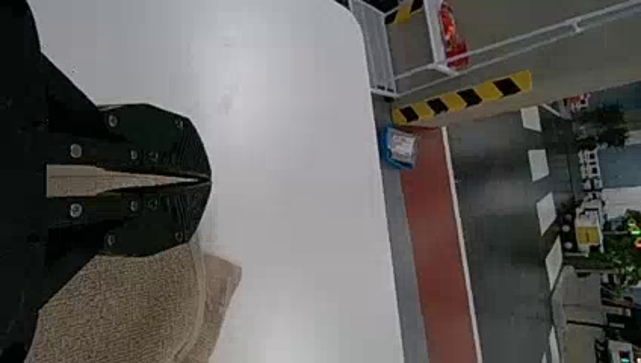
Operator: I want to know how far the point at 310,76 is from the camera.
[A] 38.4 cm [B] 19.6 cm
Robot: A
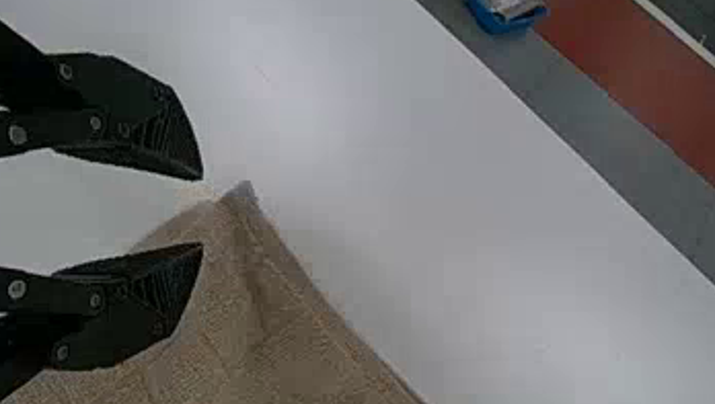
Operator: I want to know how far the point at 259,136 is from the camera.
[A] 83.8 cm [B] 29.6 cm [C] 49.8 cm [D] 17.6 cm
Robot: B
